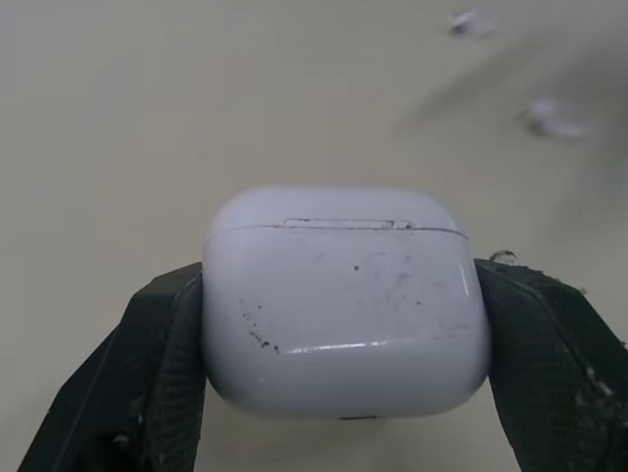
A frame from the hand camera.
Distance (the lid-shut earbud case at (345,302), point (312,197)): 2.3 cm
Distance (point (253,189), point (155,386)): 4.7 cm
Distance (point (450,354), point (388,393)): 1.2 cm
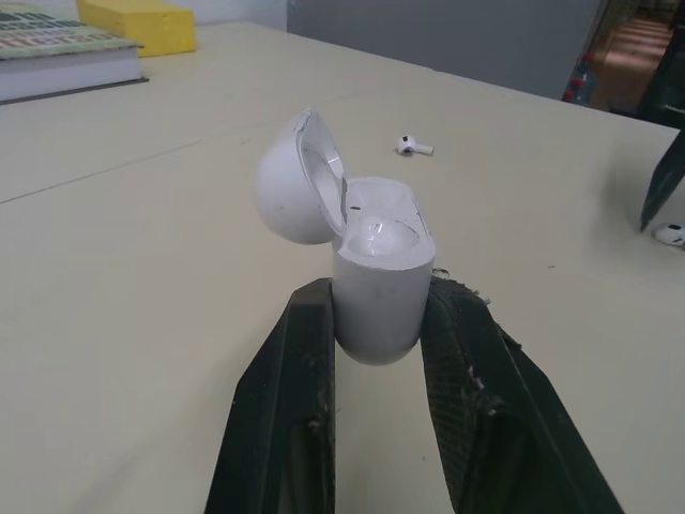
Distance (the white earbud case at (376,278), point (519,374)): 2.8 cm
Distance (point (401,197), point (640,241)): 26.4 cm
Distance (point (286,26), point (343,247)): 97.7 cm
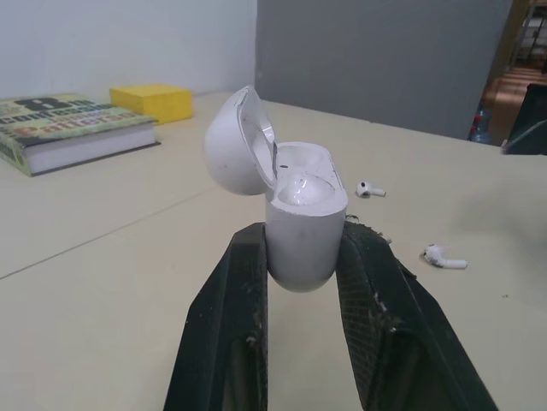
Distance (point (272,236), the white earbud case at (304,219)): 1.2 cm
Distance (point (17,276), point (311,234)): 23.6 cm
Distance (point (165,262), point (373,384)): 20.5 cm
